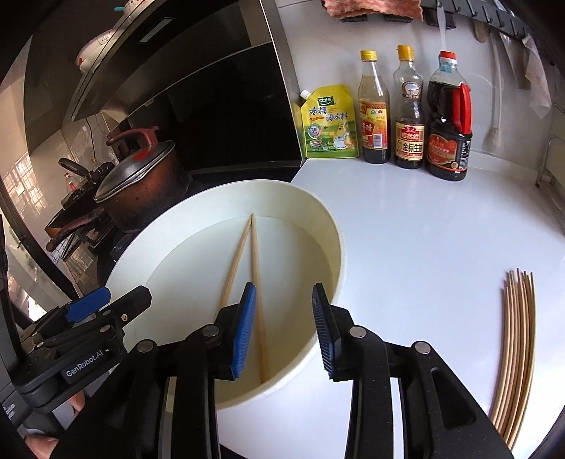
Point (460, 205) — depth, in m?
0.28
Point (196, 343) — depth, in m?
0.07
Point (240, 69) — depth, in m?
0.35
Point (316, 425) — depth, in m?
0.14
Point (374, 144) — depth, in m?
0.39
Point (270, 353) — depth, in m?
0.17
